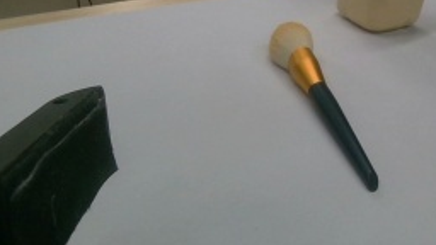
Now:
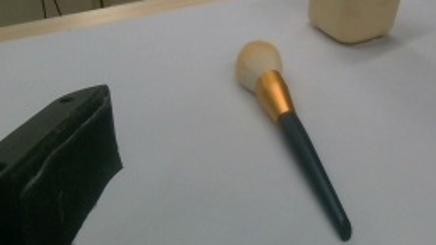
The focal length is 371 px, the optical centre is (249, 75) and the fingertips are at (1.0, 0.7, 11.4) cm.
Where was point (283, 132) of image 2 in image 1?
[314, 101]
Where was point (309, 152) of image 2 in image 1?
[339, 117]
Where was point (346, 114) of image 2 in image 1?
[373, 91]
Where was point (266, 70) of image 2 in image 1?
[298, 47]
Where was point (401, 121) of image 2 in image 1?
[426, 99]
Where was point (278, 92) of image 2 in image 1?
[309, 66]
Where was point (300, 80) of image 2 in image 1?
[329, 61]
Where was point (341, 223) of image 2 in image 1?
[369, 176]
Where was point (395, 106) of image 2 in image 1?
[421, 86]
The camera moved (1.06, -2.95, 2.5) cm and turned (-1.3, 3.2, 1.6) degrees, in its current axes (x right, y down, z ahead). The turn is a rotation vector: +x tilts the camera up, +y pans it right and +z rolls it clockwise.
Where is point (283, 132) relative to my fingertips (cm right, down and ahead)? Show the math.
In image 1: (314, 101)
Lens distortion: small
Without the rotation = (314, 101) rotated by (1.3, -3.2, -1.6) degrees = (293, 91)
Parallax in y = 91 − 132 = -41 px
Pixels from centre = 91 − 75 = 16 px
Depth = (focal length × move down − pixels from centre × move ahead) ÷ parallax = (371 × (-2.95) − 16 × 2.5) ÷ (-41) = (-1094.45 − 40) ÷ (-41) = -1134.45 ÷ (-41) = 27.7 cm
Right of the camera = (x − centre x) × depth ÷ focal length = (283 − 249) × 27.7 ÷ 371 = 2.5 cm
Down from the camera = (y − centre y) × depth ÷ focal length = (132 − 75) × 27.7 ÷ 371 = 4.3 cm
From the fingertips = (right, down, depth) − fingertips = (2.5, 4.3, 27.7) − (1.0, 0.7, 11.4) = (1.5, 3.6, 16.3) cm
Between the fingers? no
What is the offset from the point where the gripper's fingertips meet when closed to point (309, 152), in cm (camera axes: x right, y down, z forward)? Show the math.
In image 1: (339, 117)
Lens distortion: small
Without the rotation = (339, 117) rotated by (1.3, -3.2, -1.6) degrees = (318, 106)
Parallax in y = 106 − 152 = -46 px
Pixels from centre = 106 − 75 = 31 px
Depth = (focal length × move down − pixels from centre × move ahead) ÷ parallax = (371 × (-2.95) − 31 × 2.5) ÷ (-46) = (-1094.45 − 77.5) ÷ (-46) = -1171.95 ÷ (-46) = 25.5 cm
Right of the camera = (x − centre x) × depth ÷ focal length = (309 − 249) × 25.5 ÷ 371 = 4.1 cm
Down from the camera = (y − centre y) × depth ÷ focal length = (152 − 75) × 25.5 ÷ 371 = 5.3 cm
From the fingertips = (right, down, depth) − fingertips = (4.1, 5.3, 25.5) − (1.0, 0.7, 11.4) = (3.1, 4.6, 14.1) cm
Between the fingers? no
